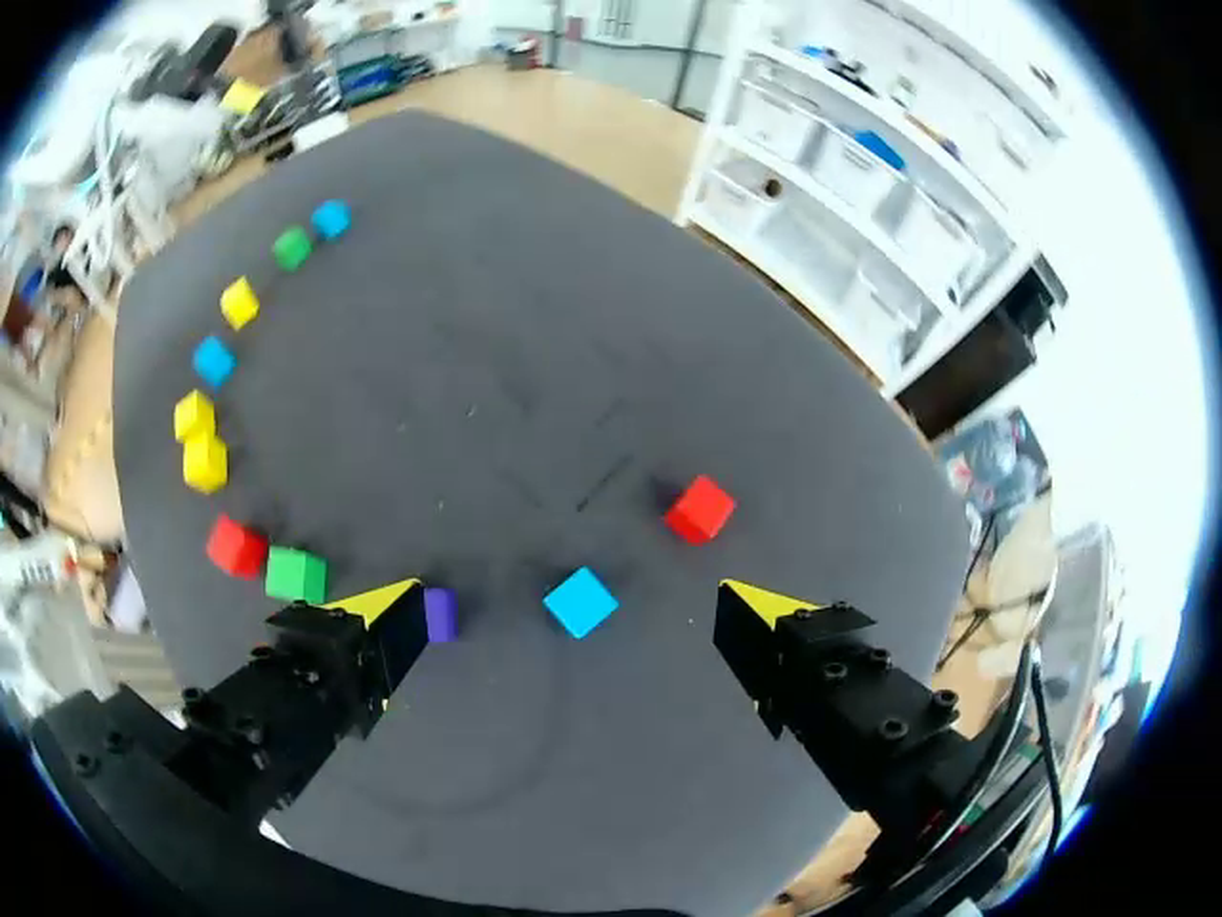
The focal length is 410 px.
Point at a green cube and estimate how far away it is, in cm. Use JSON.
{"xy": [294, 572], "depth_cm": 18.7}
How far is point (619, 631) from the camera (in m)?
0.23
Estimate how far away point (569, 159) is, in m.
1.71
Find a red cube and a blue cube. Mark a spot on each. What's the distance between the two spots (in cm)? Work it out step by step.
Red cube: pixel (701, 511), depth ≈ 24.1 cm
Blue cube: pixel (579, 602), depth ≈ 20.7 cm
Gap across the image ≈ 8.7 cm
Depth gap = 24.1 − 20.7 = 3.4 cm
Distance = √(gap across the image² + depth gap²) = √(8.7² + 3.4²) = 9.3 cm
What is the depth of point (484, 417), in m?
0.28
